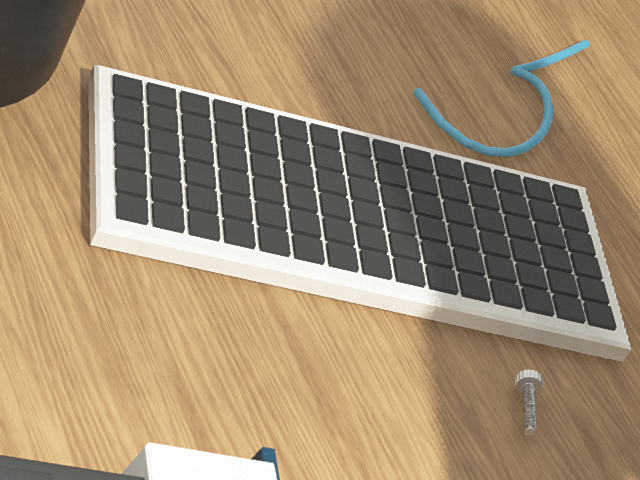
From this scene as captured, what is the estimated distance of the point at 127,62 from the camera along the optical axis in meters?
1.076

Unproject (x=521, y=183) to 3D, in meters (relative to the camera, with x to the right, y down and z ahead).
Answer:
(0.115, -0.032, 1.110)

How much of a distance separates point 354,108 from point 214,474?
1.607 feet

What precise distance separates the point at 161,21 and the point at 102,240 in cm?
20.6

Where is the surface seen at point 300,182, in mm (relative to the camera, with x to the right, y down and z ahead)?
(-10, -31, 1031)

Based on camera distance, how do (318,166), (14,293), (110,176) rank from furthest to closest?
(318,166) → (110,176) → (14,293)

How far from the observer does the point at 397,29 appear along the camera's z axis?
1.207 m

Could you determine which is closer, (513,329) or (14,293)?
(14,293)

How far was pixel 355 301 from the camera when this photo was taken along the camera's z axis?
1.001m

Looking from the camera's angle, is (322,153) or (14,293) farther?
(322,153)

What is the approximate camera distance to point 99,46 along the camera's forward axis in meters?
1.077

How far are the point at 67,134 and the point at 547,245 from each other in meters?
0.274

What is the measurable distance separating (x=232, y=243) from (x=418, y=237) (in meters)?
0.116

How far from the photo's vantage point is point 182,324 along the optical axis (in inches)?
37.15

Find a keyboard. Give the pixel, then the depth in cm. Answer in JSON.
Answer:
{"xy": [345, 215], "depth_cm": 102.6}

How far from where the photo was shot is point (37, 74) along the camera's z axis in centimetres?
101.1

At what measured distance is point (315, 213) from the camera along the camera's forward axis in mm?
1021

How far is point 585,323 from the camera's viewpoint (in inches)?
41.12
